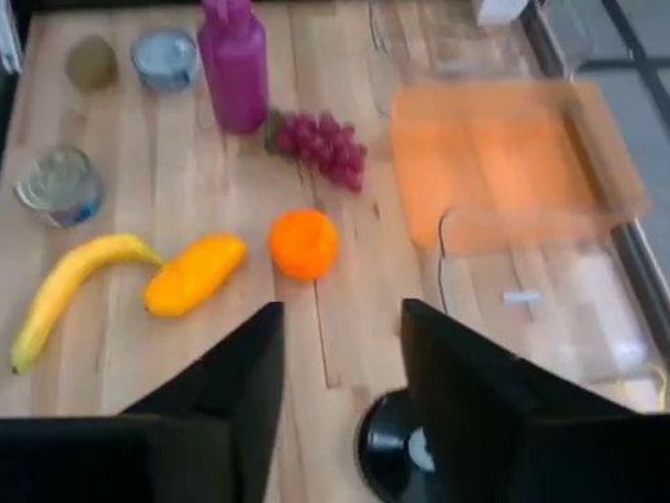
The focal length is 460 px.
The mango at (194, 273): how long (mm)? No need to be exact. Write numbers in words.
One hundred fourteen millimetres

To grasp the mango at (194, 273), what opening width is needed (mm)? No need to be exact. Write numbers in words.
Fifty-two millimetres

